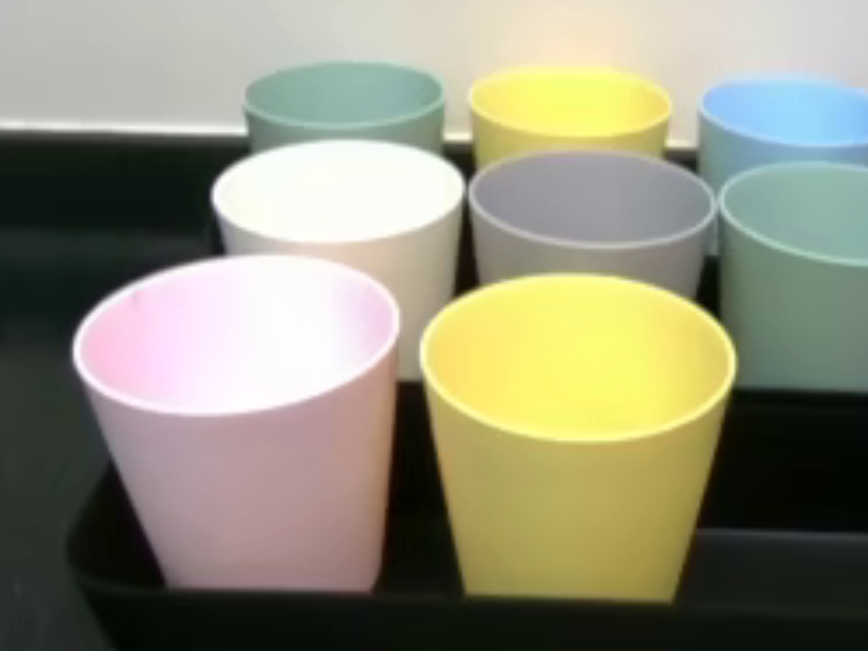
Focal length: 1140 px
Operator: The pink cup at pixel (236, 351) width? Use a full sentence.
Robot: A grasp on the pink cup at pixel (236, 351) requires a jaw opening of about 6.6 centimetres.
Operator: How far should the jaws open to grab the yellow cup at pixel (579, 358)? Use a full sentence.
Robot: A gripper closing on the yellow cup at pixel (579, 358) needs an opening of about 6.2 centimetres.
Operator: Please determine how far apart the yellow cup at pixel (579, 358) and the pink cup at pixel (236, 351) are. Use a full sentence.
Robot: In the real scene, the yellow cup at pixel (579, 358) and the pink cup at pixel (236, 351) are separated by 9.1 centimetres, point to point.
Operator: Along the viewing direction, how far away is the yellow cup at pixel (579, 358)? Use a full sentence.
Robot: The yellow cup at pixel (579, 358) appears at a camera distance of 30.3 centimetres.
